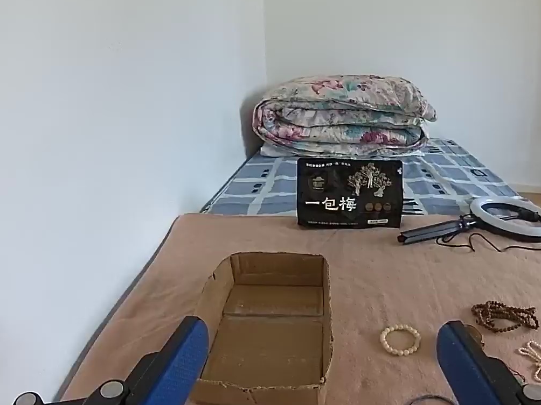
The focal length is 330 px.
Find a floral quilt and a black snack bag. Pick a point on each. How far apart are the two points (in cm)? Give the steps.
Floral quilt: at (310, 116), depth ≈ 126.3 cm
Black snack bag: at (358, 193), depth ≈ 72.0 cm
Difference across the image ≈ 39.6 cm
Depth difference = 126.3 - 72.0 = 54.3 cm
Straight-line distance = √(difference across the image² + depth difference²) = √(39.6² + 54.3²) = 67.2 cm
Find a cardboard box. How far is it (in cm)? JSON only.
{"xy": [262, 305], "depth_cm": 50.5}
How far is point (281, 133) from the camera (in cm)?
127.1
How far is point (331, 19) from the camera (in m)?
1.459
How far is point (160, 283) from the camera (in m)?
0.552
